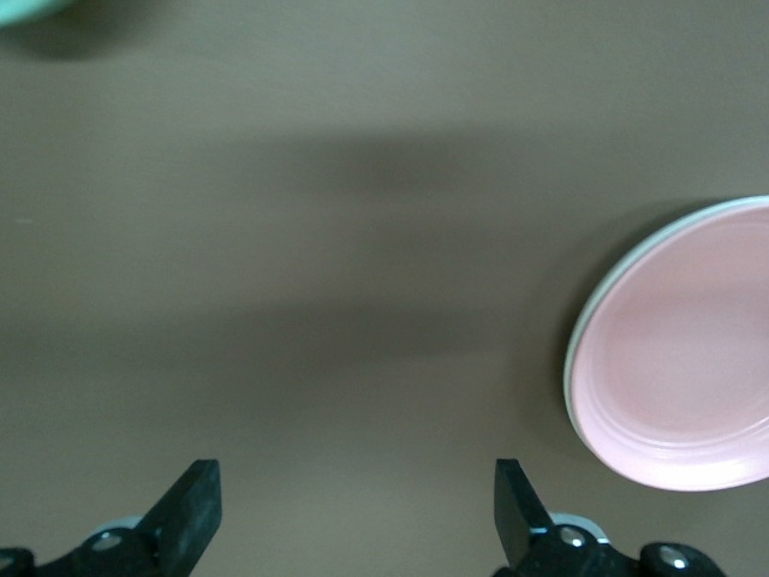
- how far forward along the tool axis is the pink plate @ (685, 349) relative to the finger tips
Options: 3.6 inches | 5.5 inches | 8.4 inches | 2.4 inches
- 5.5 inches
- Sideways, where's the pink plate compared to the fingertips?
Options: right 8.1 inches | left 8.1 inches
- right 8.1 inches
